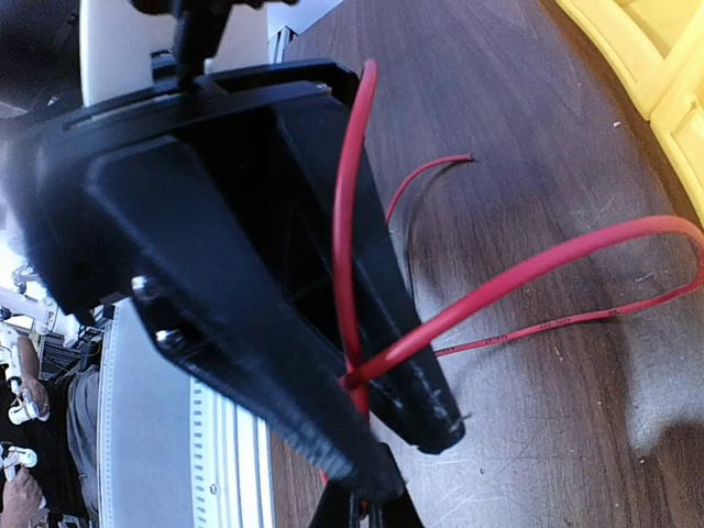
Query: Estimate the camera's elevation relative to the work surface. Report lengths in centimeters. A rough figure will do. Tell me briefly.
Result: The camera is at 19 centimetres.
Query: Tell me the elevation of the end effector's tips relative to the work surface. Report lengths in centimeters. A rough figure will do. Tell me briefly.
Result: The tips are 10 centimetres up.
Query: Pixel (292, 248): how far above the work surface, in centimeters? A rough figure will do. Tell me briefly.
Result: Its height is 13 centimetres.
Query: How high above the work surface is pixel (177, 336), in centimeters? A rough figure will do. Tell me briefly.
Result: Its height is 15 centimetres.
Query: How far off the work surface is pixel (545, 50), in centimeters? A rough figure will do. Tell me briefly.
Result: It's 0 centimetres up.
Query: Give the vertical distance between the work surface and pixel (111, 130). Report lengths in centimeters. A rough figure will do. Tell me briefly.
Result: Its height is 18 centimetres.
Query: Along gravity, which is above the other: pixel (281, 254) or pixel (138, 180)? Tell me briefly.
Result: It's pixel (138, 180).
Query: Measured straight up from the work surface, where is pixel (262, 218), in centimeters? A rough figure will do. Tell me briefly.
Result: It's 14 centimetres up.
